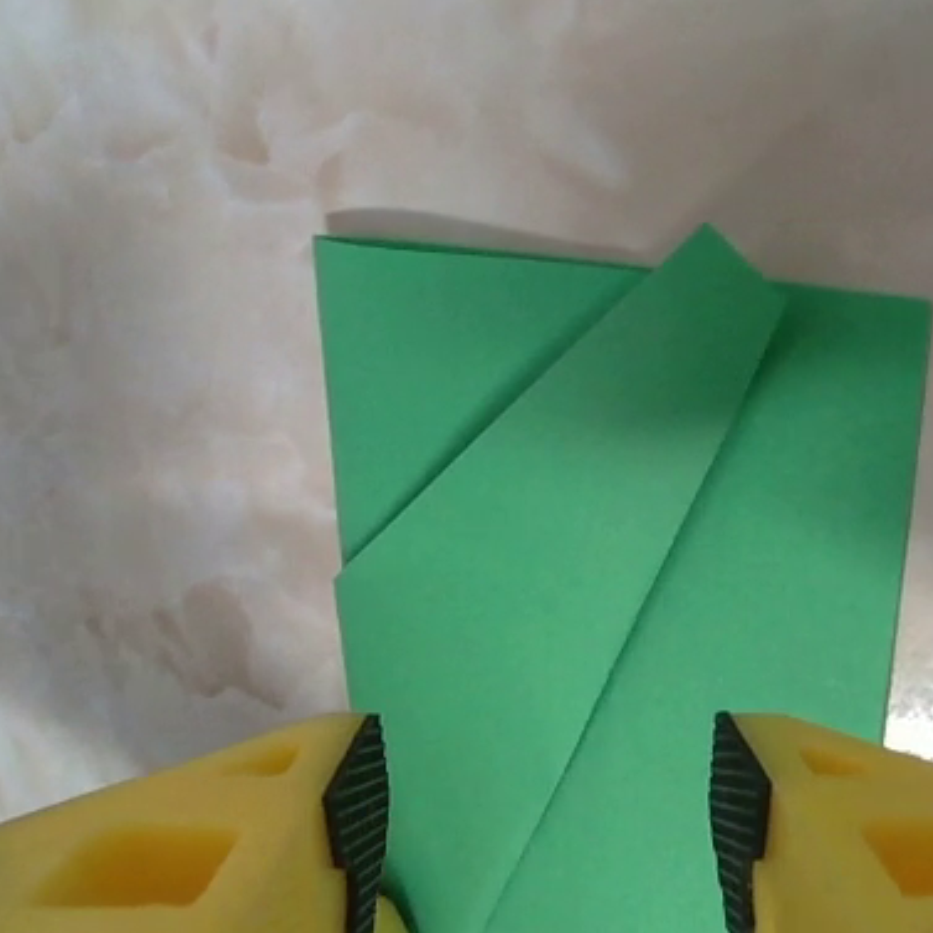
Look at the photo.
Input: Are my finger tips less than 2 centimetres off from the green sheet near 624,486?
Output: nope
